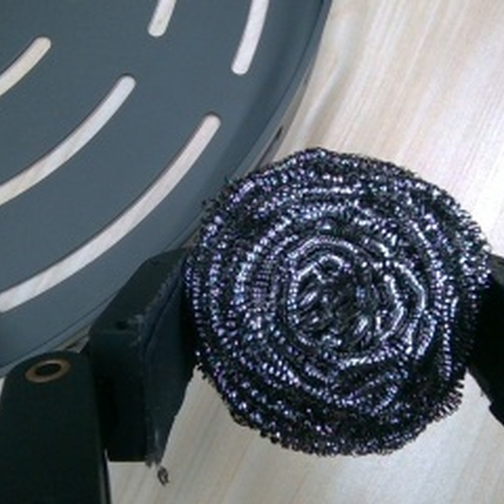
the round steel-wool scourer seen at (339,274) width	5.4 centimetres
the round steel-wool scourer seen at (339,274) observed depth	8.0 centimetres
